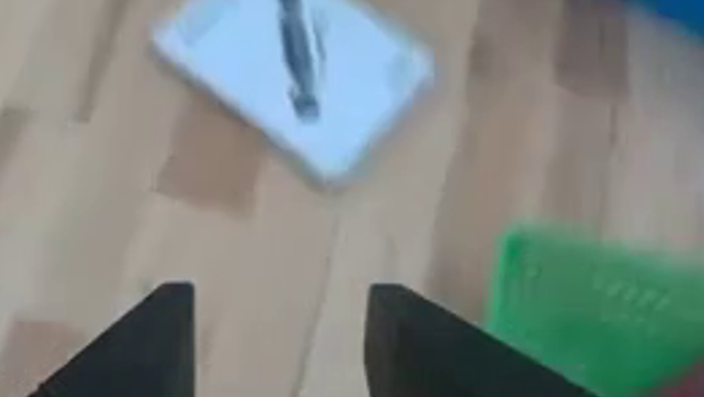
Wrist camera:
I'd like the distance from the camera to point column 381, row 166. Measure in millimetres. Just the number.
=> 438
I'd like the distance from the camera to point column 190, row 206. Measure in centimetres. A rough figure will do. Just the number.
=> 41
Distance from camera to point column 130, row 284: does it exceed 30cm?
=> yes
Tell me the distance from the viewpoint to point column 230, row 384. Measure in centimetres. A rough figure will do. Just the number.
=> 39
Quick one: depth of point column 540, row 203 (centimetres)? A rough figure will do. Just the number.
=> 44
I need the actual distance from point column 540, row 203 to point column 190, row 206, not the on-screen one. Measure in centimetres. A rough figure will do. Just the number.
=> 17
